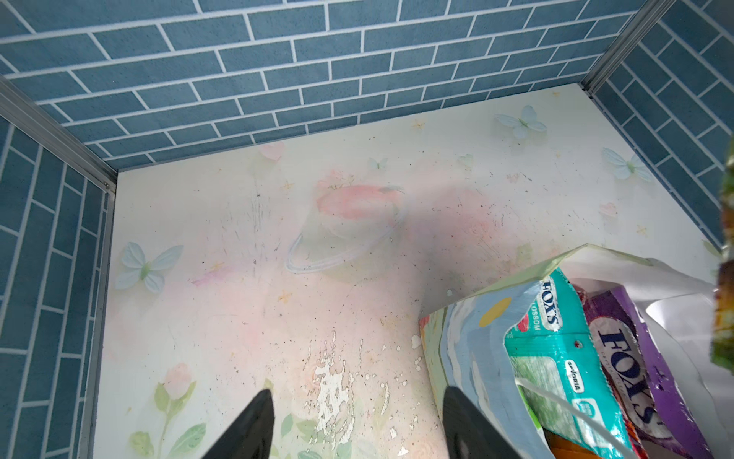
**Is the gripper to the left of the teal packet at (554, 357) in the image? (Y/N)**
Y.

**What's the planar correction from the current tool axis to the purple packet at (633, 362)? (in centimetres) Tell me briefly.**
You'd move 23.9 cm to the right and 9.6 cm down.

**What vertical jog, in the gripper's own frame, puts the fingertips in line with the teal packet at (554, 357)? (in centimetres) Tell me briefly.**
Go 7.8 cm down.

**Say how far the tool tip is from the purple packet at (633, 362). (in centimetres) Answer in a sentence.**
Distance from the claw tips to the purple packet at (633, 362) is estimated at 27.4 cm.

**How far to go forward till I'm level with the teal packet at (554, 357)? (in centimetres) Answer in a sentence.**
Only counting the approach direction, the teal packet at (554, 357) is forward of the fingertip plane by 8.2 cm.

